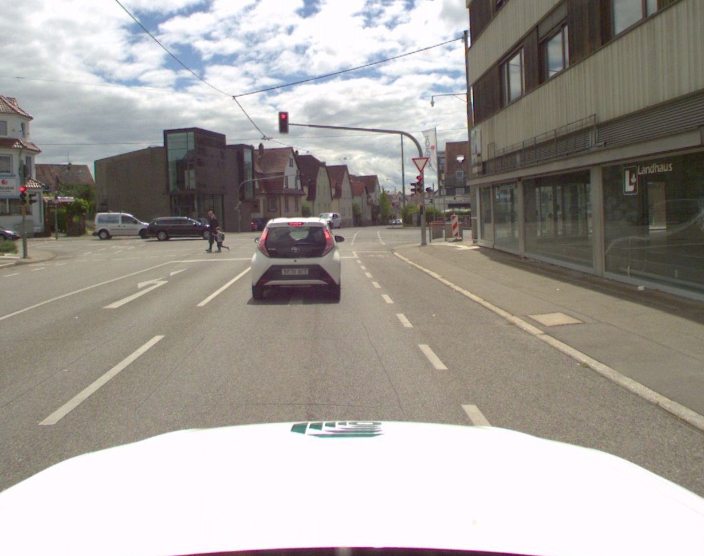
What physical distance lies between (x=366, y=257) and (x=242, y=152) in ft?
145

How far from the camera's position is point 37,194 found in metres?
44.9

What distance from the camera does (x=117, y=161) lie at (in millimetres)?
56183

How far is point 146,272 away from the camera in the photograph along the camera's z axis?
52.6 ft

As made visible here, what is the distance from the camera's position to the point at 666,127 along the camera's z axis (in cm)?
885

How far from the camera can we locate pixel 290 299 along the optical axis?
1000 centimetres

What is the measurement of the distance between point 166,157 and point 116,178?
904 centimetres

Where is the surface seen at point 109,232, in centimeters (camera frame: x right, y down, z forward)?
(-1658, -314, 3686)

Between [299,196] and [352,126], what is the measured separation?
53282mm

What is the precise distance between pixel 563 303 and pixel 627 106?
12.4ft

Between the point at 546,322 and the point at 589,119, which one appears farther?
the point at 589,119

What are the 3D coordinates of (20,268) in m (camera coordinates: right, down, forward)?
(-12.05, -0.38, 19.69)

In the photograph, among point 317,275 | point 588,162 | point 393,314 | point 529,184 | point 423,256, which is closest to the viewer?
point 393,314

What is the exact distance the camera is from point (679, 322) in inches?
283

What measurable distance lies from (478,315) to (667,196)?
12185 millimetres

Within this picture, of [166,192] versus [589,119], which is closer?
[589,119]

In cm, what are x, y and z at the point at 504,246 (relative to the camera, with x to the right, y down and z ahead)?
(490, -107, 1831)

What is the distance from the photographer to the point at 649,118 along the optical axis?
9325 mm

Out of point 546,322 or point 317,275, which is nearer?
point 546,322

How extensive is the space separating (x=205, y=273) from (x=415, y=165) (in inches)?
526

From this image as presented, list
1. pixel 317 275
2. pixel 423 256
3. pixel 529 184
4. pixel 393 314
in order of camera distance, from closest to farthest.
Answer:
pixel 393 314 < pixel 317 275 < pixel 529 184 < pixel 423 256

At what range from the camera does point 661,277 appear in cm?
972

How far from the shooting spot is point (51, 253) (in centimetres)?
2753
